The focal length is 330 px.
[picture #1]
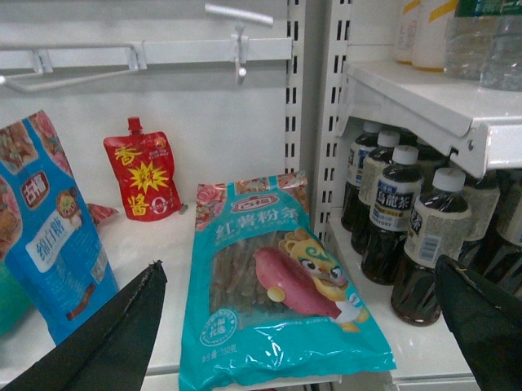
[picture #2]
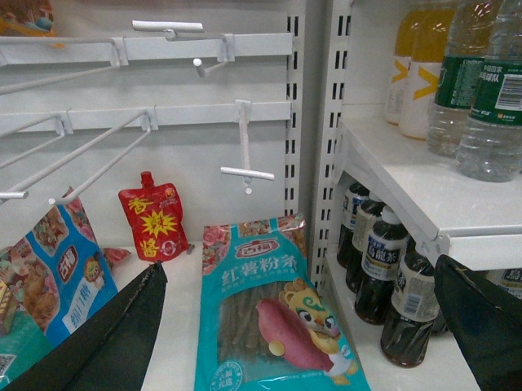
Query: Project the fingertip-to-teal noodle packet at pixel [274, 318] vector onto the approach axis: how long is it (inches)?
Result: 8.5 inches
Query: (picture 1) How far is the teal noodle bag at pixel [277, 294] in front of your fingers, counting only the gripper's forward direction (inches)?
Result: 6.9 inches
